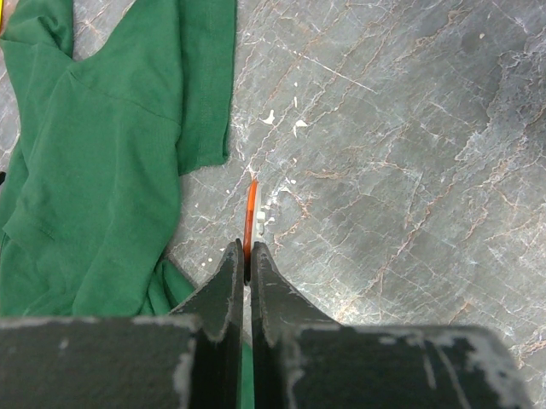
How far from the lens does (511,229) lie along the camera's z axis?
0.22 m

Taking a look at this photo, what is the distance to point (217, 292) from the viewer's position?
9.3 cm

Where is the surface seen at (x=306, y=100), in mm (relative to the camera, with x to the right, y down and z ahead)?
(24, -75, 268)

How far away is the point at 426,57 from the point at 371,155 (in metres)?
0.07

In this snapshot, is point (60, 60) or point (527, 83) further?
point (60, 60)

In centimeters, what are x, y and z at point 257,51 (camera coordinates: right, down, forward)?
(-1.3, -11.9, 28.5)

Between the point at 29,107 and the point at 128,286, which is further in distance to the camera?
the point at 29,107

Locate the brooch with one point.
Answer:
[251,213]

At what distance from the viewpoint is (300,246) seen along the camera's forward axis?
0.861 ft

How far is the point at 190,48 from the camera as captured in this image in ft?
0.99

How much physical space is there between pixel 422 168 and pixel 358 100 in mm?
62

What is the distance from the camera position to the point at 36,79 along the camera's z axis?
1.126ft

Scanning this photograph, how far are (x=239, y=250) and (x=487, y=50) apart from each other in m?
0.20

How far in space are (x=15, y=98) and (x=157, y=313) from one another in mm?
303

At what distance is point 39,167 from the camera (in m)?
0.32

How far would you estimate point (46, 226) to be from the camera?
0.31 m

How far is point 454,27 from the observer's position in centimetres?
23.6

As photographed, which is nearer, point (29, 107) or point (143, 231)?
point (143, 231)
